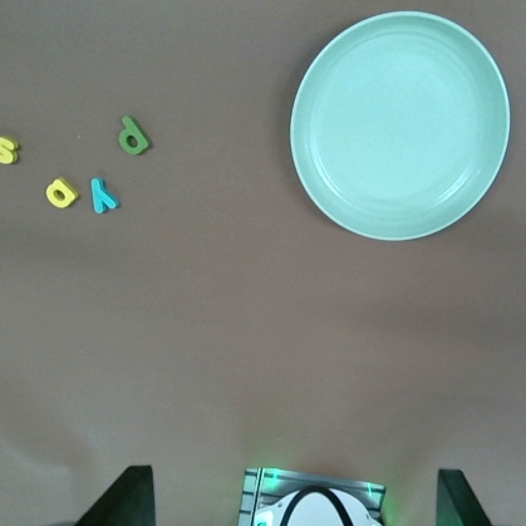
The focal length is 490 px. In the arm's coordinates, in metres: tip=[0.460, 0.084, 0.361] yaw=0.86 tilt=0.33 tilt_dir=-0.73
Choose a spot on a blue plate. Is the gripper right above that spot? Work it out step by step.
Blue plate: at (399, 128)
Going straight down, the gripper lands at: (319, 207)
Offset right in the picture ≈ 0.076 m
Offset up in the picture ≈ 0.076 m
Picture right, in the arm's axes = (cos(yaw), sin(yaw)) = (cos(0.86), sin(0.86)) = (0.652, 0.758)
Picture up, in the arm's axes = (-sin(yaw), cos(yaw)) = (-0.758, 0.652)
Move = offset right × picture right + offset up × picture up = 0.076 × (0.652, 0.758) + 0.076 × (-0.758, 0.652) = (-0.008, 0.107) m
Target = tip + move = (0.460, 0.084) + (-0.008, 0.107) = (0.452, 0.191) m
Length of the move = √((-0.008)² + 0.107²) = 0.107 m
Lined up (within 0.02 m)? 0.107 ≥ 0.02, so no
